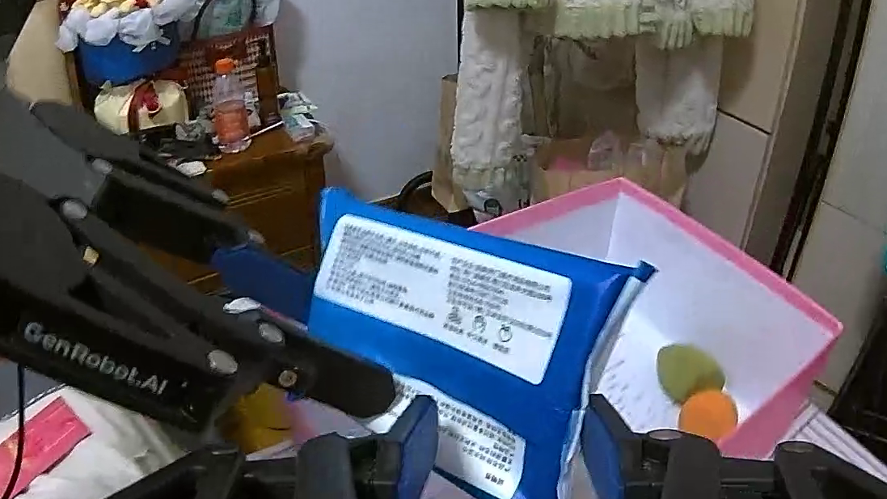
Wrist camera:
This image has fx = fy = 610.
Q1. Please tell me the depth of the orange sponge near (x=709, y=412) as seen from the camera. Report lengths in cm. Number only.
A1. 35.9

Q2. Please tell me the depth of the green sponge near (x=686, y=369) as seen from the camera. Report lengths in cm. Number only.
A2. 39.0

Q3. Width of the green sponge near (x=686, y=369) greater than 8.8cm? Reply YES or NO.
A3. NO

